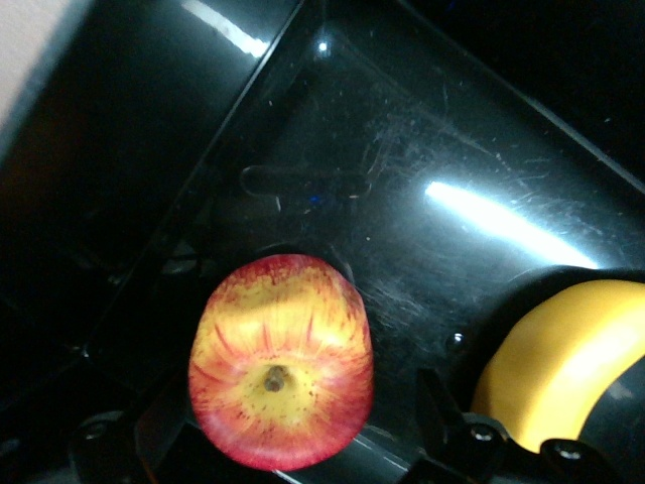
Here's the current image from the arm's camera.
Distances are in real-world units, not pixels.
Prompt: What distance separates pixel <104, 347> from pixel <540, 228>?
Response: 21.4 centimetres

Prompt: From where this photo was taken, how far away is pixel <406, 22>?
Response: 16.6 centimetres

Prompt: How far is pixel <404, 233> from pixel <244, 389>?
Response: 9.9 centimetres

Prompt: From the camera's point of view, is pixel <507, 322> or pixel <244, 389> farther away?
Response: pixel <507, 322>

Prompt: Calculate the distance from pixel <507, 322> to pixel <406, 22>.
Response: 14.5 centimetres

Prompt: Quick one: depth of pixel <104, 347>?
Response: 18.5 centimetres

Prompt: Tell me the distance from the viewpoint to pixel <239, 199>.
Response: 17.6 centimetres

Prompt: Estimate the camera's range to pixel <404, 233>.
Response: 18.1 centimetres

